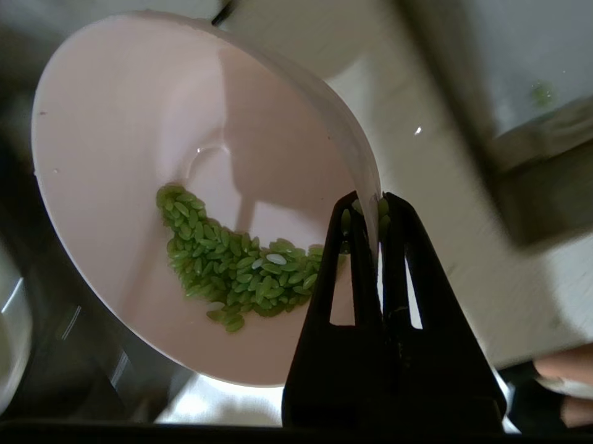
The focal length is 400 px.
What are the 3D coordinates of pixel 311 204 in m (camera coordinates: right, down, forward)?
(0.006, -0.007, 0.168)

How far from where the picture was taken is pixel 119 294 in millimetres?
181

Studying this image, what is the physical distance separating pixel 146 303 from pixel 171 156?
0.066 m

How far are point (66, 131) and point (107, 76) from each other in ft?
0.090

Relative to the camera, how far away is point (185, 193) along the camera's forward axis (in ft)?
0.623

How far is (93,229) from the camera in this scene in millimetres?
175

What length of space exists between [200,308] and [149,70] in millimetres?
103

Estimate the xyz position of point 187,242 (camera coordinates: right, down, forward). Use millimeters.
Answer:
(-50, 9, 190)

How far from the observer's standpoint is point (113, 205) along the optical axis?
0.179 m

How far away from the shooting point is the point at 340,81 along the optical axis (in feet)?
1.099

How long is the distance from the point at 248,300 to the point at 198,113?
8.4 cm

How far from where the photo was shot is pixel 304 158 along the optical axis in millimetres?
164

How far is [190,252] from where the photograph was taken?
0.623 ft

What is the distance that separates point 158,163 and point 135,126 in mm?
19

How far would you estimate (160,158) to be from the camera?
0.182 m

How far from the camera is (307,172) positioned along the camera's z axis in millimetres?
165

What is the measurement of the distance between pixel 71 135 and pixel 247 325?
0.103 metres

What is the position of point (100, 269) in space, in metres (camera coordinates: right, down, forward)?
(-0.082, 0.020, 0.177)
